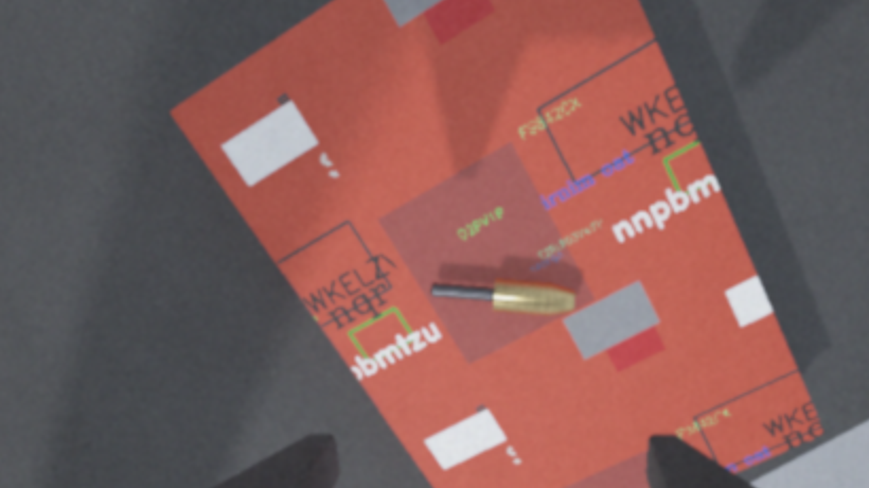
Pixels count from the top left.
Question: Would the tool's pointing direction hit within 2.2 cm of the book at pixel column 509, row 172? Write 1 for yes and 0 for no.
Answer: 0

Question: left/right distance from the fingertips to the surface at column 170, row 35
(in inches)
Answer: Left: 3.9 in.

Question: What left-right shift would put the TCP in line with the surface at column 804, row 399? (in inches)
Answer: Right: 3.6 in.

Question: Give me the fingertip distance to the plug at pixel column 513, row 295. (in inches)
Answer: 2.2 in.

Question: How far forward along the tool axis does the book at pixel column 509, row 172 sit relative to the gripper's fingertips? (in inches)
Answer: 2.5 in.

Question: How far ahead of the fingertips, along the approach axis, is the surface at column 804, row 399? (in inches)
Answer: 2.5 in.

